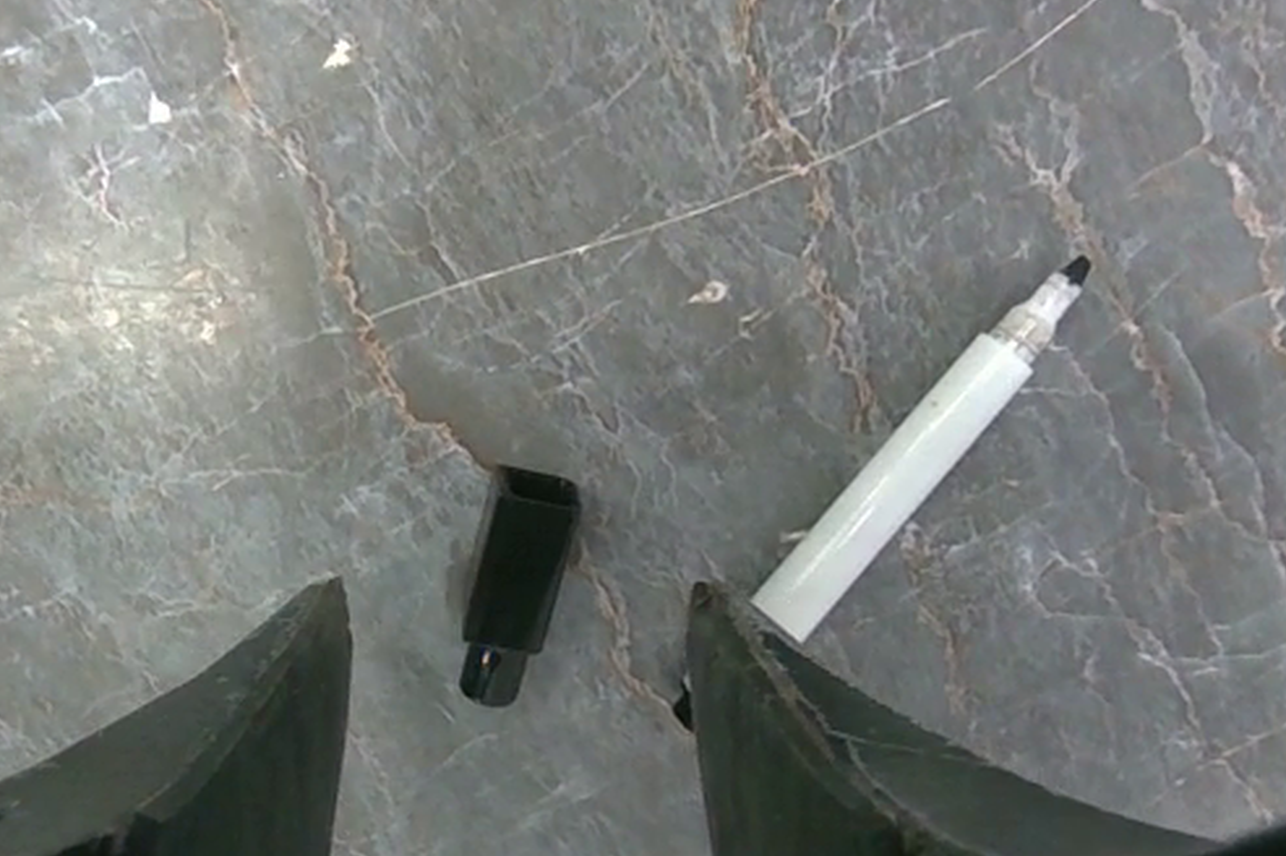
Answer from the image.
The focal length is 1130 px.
Question: Judging by the image, how wide do you think the short dark pen cap near (533,512) is?
Answer: 0.012 meters

Question: What's the biggest dimension of the short dark pen cap near (533,512)?
Answer: 0.034 meters

Question: Please tell me the depth of the white pen as seen from the camera.
Answer: 0.154 meters

